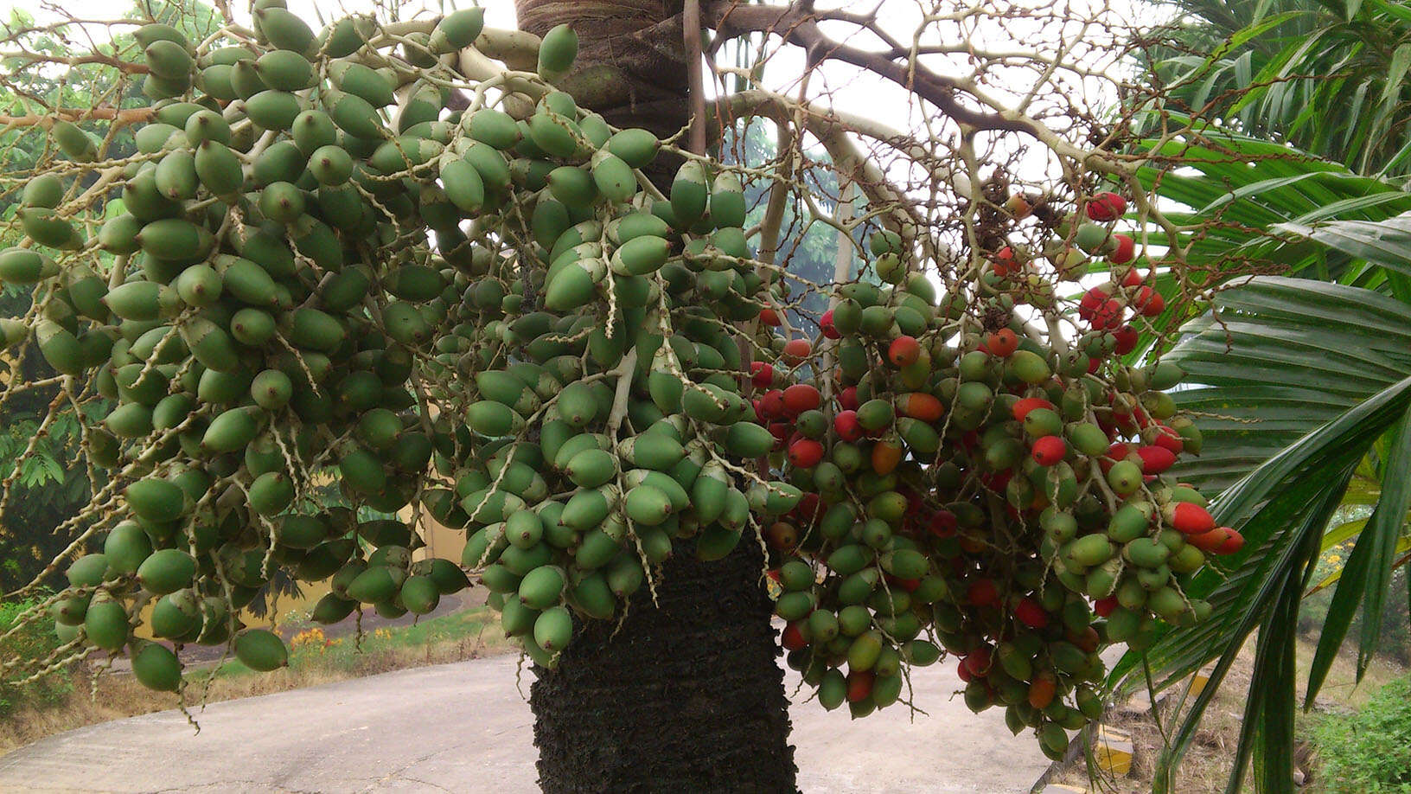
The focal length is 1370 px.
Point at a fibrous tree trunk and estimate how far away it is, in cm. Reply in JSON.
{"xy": [671, 691], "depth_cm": 88.3}
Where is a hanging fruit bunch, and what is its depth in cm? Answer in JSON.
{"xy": [984, 485], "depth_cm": 89.5}
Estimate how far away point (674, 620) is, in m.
0.89
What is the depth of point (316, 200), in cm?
73.3
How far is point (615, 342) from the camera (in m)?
0.74
